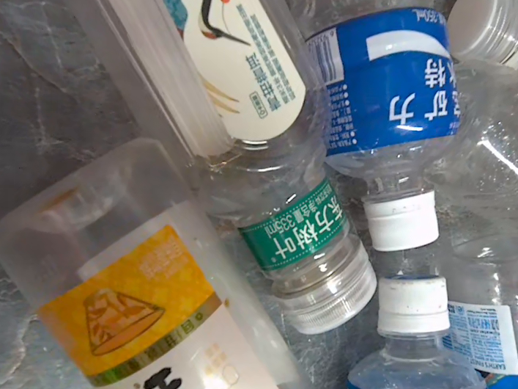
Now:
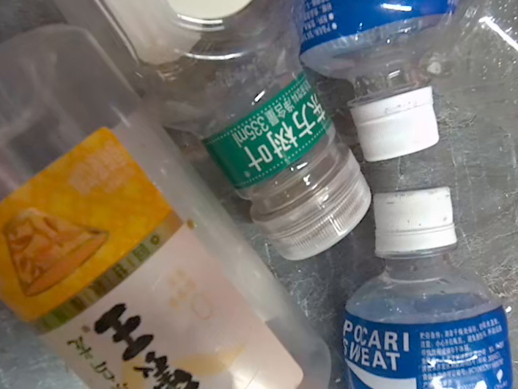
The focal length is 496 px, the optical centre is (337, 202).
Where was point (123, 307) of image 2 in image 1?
[169, 371]
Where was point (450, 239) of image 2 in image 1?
[444, 325]
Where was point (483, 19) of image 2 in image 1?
[481, 141]
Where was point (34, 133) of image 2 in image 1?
[111, 223]
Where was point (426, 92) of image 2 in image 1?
[429, 196]
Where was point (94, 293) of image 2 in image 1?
[147, 358]
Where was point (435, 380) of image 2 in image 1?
out of view
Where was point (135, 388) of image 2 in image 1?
out of view
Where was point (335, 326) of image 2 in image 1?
out of view
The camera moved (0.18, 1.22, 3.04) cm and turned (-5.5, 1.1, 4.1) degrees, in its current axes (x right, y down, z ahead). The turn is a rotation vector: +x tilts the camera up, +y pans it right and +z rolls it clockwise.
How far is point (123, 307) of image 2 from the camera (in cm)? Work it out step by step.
Same point in image 1: (169, 371)
Lens distortion: small, but non-square pixels can throw off triangulation
Estimated depth ≈ 11.9 cm
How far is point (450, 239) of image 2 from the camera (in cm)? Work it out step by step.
Same point in image 1: (444, 325)
Lens distortion: small, but non-square pixels can throw off triangulation
Estimated depth ≈ 18.6 cm
